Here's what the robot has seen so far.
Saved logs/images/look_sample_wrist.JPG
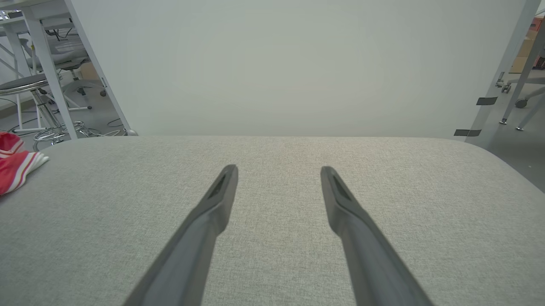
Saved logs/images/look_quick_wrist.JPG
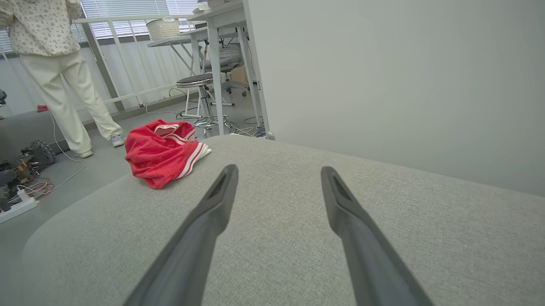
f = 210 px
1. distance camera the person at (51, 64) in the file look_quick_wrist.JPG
1.450 m
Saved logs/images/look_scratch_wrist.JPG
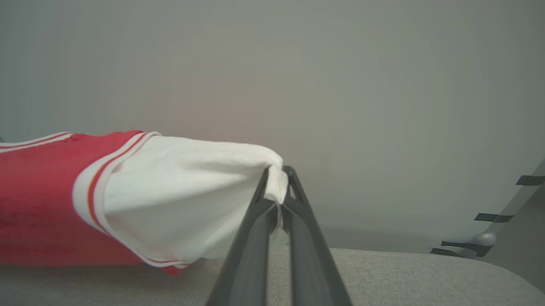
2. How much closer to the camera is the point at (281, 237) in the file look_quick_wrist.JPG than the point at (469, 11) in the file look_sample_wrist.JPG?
0.172 m
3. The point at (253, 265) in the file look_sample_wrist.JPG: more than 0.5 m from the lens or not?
no
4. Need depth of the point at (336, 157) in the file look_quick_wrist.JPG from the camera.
0.417 m
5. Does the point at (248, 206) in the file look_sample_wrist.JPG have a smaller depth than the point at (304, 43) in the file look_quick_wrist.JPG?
yes
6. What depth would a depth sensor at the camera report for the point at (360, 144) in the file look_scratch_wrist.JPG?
0.335 m
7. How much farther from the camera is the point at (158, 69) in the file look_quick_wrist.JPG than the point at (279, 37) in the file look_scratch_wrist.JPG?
2.635 m
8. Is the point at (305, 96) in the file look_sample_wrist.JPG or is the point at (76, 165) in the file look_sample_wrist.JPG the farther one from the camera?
the point at (305, 96) in the file look_sample_wrist.JPG
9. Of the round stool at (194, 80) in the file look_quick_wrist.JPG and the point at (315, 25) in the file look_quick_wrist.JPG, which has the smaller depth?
the point at (315, 25) in the file look_quick_wrist.JPG
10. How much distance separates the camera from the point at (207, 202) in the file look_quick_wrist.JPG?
0.083 m
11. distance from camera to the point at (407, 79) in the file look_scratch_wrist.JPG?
0.270 m
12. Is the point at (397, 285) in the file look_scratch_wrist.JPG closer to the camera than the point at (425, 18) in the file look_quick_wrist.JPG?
yes
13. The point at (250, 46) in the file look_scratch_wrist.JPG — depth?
0.276 m
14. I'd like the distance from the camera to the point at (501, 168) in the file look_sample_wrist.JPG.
0.334 m
